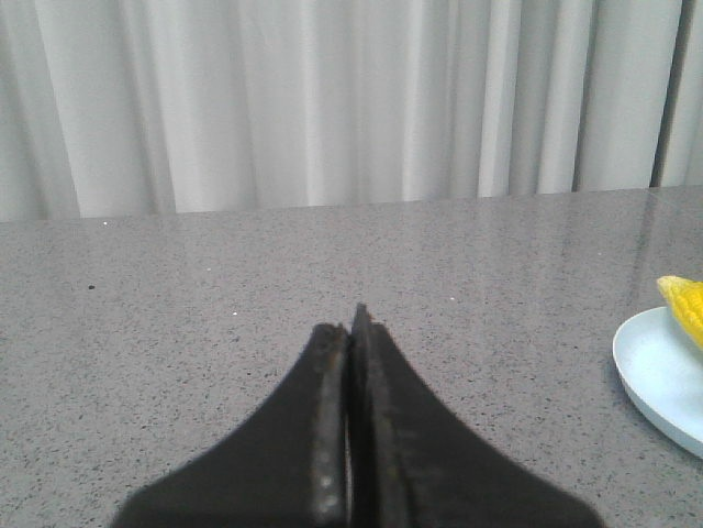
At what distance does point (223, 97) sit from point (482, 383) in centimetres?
50.2

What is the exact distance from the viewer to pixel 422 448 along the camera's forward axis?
71 millimetres

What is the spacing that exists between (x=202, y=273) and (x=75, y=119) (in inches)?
11.70

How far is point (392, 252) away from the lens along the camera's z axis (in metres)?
0.602

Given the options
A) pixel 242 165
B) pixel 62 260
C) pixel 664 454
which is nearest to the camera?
pixel 664 454

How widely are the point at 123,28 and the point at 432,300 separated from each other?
516mm

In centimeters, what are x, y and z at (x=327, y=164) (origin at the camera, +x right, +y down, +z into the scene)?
(-3.4, -10.3, 73.8)

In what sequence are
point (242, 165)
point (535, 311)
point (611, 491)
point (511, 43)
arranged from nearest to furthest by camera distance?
point (611, 491), point (535, 311), point (511, 43), point (242, 165)

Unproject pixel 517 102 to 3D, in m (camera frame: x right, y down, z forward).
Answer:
(0.224, -0.185, 0.733)

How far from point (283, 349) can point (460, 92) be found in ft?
1.499

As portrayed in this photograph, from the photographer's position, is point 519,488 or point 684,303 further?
point 684,303

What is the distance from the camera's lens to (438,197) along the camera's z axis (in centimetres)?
77.5

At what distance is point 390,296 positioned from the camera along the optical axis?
510 millimetres

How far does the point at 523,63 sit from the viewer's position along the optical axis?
71.2 cm

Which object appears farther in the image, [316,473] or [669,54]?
[669,54]

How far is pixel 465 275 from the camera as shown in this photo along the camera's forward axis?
0.544 m

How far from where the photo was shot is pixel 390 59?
0.700 m

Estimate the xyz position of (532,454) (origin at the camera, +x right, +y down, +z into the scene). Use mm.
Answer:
(108, 129, 325)

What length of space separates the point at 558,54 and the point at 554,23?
0.127 ft

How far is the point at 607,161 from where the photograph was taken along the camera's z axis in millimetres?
774

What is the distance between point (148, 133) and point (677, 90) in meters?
0.715

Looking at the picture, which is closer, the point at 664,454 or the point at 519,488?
the point at 519,488

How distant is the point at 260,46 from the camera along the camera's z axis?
27.25 inches
